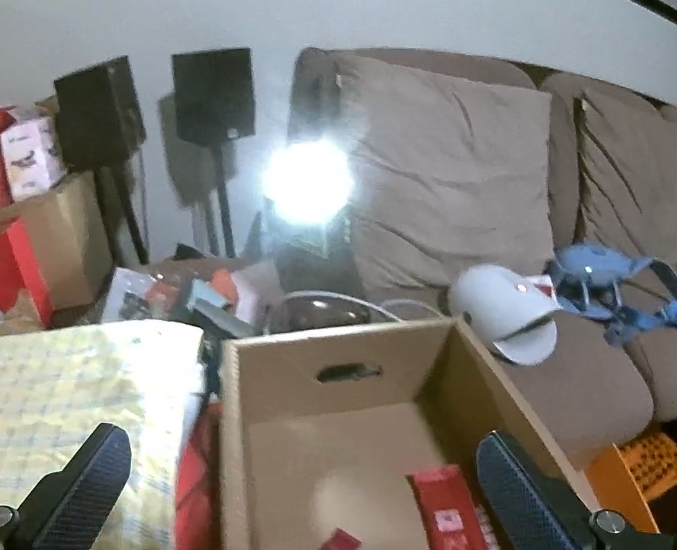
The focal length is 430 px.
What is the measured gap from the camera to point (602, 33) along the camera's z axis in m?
1.098

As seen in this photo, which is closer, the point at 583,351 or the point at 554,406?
the point at 554,406

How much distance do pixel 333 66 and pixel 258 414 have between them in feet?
2.629

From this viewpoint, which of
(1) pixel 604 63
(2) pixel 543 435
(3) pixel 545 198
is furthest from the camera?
(1) pixel 604 63

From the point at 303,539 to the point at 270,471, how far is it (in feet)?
0.280

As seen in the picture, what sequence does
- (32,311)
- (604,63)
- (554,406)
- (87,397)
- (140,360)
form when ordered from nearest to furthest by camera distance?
(87,397) < (140,360) < (554,406) < (32,311) < (604,63)

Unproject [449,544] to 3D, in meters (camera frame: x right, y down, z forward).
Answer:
(0.098, 0.221, 0.295)

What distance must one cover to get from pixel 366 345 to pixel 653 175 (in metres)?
1.151

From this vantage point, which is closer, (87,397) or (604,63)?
(87,397)

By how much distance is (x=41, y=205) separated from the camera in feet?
2.265

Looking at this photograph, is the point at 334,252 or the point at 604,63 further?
the point at 604,63

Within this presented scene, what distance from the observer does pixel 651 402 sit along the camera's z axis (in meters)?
0.639

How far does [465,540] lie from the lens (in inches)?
11.66

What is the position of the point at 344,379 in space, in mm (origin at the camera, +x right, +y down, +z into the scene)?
(7, 109, 438)

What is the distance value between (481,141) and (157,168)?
0.855 meters

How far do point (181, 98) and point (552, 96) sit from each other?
0.957m

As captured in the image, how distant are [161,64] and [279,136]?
15.16 inches

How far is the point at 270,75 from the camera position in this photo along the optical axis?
1050 mm

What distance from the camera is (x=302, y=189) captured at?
24.82 inches

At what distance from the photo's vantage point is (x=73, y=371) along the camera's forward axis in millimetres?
382

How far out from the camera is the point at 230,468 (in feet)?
0.847

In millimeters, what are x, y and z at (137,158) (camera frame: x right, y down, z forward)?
(-557, -337, 1076)

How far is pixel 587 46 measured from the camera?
1.116m
